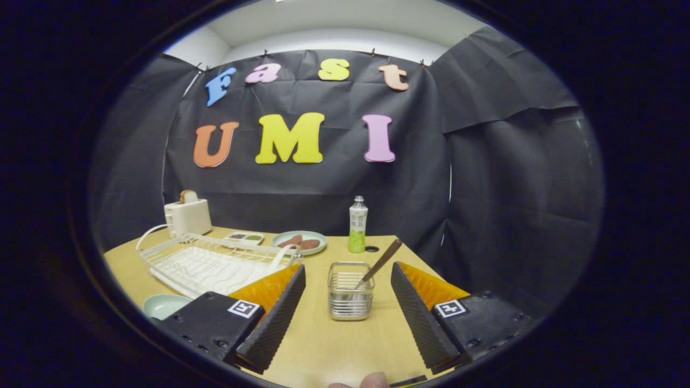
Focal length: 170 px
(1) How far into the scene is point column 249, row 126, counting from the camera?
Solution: around 75.1 centimetres
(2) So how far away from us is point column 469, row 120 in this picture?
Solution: around 66.3 centimetres
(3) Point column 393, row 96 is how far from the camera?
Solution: around 87.5 centimetres
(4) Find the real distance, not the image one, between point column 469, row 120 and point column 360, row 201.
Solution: around 77.7 centimetres
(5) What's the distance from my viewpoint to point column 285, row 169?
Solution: around 81.4 centimetres
